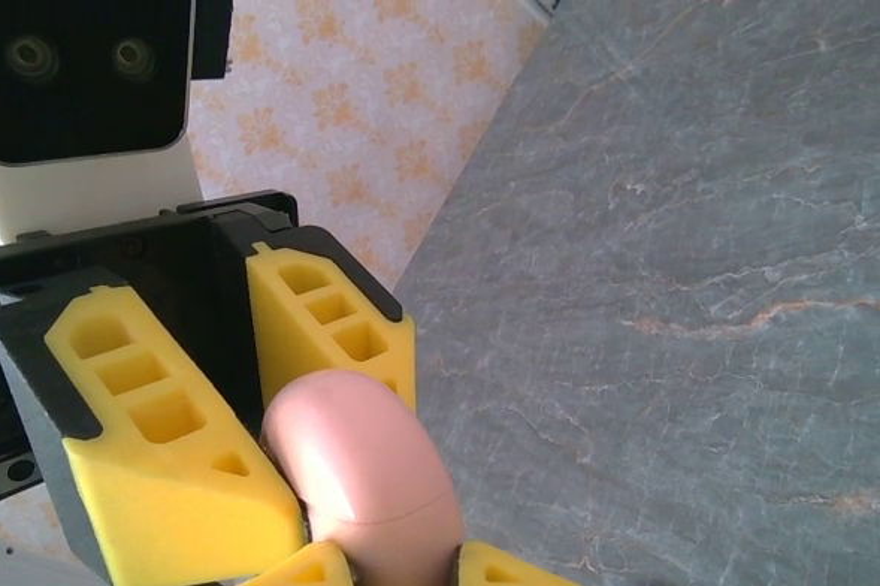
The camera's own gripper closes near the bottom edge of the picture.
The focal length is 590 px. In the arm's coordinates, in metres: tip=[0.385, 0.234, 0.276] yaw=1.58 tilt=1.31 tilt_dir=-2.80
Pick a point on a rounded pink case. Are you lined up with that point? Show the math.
Rounded pink case: pixel (350, 447)
Where the gripper would land, going straight down: (413, 573)
Gap right in the image ≈ 0.009 m (as if seen from straight overhead; perspective puts the point's pixel left of the landing spot)
Gap up in the image ≈ 0.012 m
Image right, in the arm's axes = (cos(yaw), sin(yaw)) = (cos(1.58), sin(1.58)) = (-0.009, 1.000)
Image up, in the arm's axes = (-sin(yaw), cos(yaw)) = (-1.000, -0.009)
Move = gap right × image right + gap up × image up = 0.009 × (-0.009, 1.000) + 0.012 × (-1.000, -0.009) = (-0.012, 0.009) m
Goal = tip + move = (0.385, 0.234) + (-0.012, 0.009) = (0.373, 0.243) m
Distance to move = √((-0.012)² + 0.009²) = 0.015 m
Lined up (within 0.02 m)? 0.015 < 0.02, so yes
